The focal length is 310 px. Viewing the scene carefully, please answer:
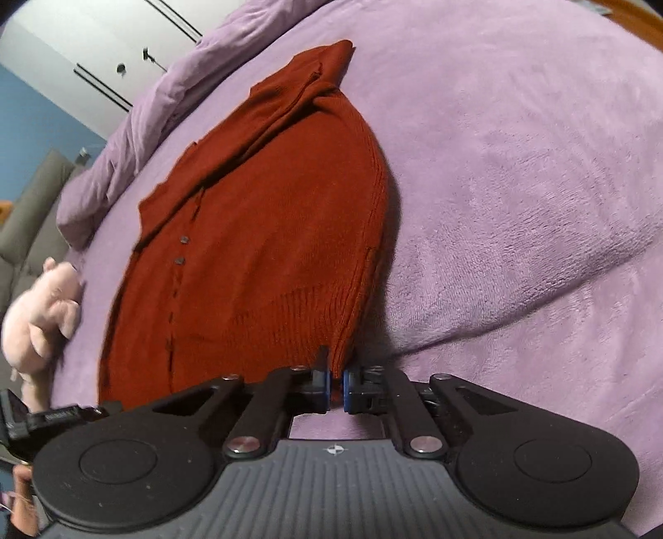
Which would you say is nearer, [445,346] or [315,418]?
[445,346]

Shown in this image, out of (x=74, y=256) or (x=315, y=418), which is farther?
(x=74, y=256)

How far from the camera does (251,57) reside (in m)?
0.70

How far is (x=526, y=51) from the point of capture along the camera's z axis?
15.6cm

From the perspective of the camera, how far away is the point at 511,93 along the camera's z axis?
14.8 cm

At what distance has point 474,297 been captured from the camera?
5.04 inches

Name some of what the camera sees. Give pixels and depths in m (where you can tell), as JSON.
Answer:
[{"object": "pink plush toy", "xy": [42, 311]}, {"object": "bunched purple duvet", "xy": [137, 137], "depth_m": 0.820}]

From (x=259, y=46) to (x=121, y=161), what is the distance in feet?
2.10

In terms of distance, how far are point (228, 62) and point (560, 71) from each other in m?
0.88

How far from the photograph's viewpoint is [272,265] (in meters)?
0.21

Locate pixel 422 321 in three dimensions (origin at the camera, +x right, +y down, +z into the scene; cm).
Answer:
(4.0, 1.9, 13.8)

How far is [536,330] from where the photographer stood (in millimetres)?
119

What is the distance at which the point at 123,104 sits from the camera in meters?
1.71

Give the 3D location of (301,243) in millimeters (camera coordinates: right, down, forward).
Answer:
(-21, -24, 195)

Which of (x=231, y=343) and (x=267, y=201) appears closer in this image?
(x=231, y=343)

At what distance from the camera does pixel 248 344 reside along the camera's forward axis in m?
0.20

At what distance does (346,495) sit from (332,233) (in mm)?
151

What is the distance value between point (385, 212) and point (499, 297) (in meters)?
0.07
